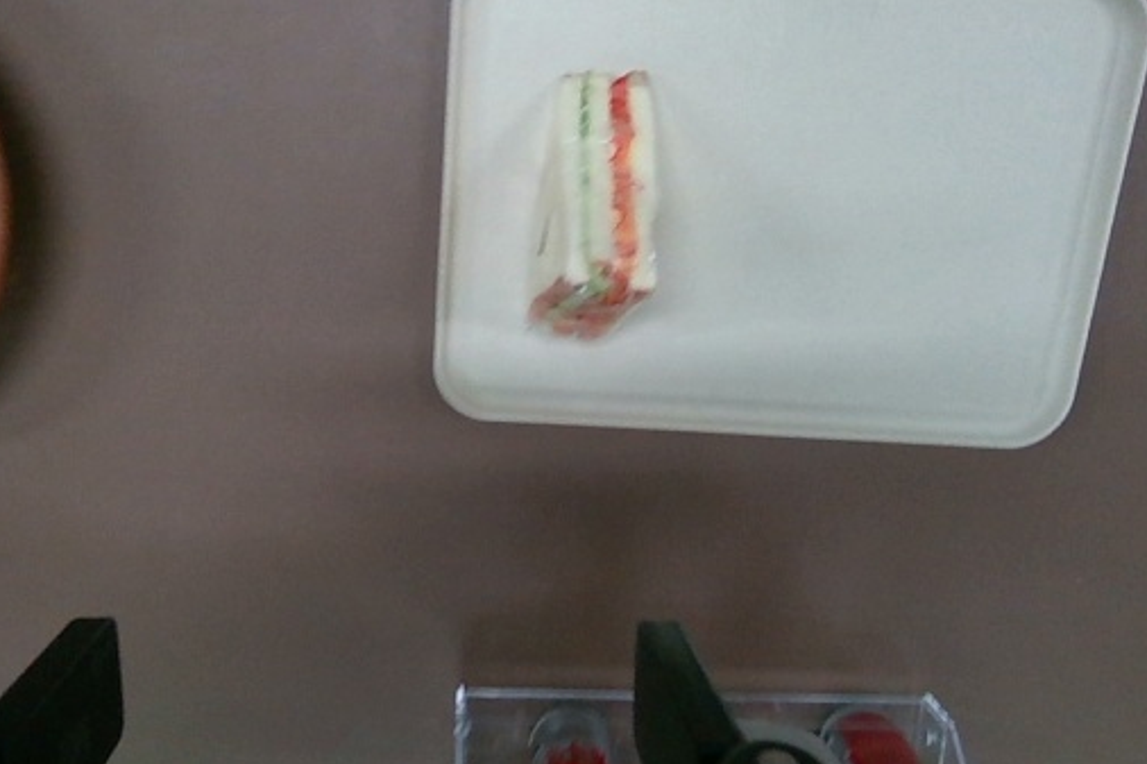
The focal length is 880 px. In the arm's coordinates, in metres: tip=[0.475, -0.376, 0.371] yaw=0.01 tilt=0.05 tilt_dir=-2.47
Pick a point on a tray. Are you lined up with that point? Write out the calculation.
Tray: at (855, 182)
Spot straight below the gripper: (450, 319)
Offset right in the image: about 0.233 m
Offset up in the image: about 0.078 m
Image right, in the arm's axes = (cos(yaw), sin(yaw)) = (cos(0.01), sin(0.01)) = (1.000, 0.010)
Image up, in the arm's axes = (-sin(yaw), cos(yaw)) = (-0.010, 1.000)
Move = offset right * image right + offset up * image up = 0.233 * (1.000, 0.010) + 0.078 * (-0.010, 1.000) = (0.232, 0.080) m
Goal = tip + move = (0.475, -0.376) + (0.232, 0.080) = (0.707, -0.296) m
Distance to move = sqrt(0.232^2 + 0.080^2) = 0.245 m
Lined up (within 0.02 m)? 0.245 >= 0.02, so no
